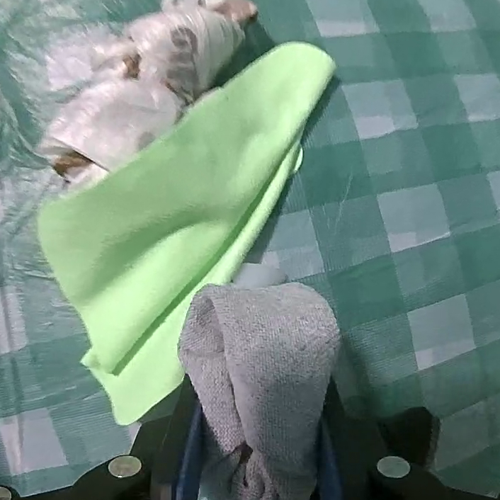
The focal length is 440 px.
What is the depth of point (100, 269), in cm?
16.8
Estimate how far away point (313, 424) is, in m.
0.098
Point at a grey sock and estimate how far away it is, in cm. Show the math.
Location: (256, 352)
Endpoints: (195, 389), (321, 410)
Size in pixels = √((321 − 195)² + (410 − 389)²) = 128 px
Real size ≈ 3.1 cm
Distance = focal length × real size / size in pixels = 440 × 3.1 / 128 = 10.7 cm
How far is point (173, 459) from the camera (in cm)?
8.2
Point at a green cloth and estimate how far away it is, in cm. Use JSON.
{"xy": [129, 246], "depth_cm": 16.7}
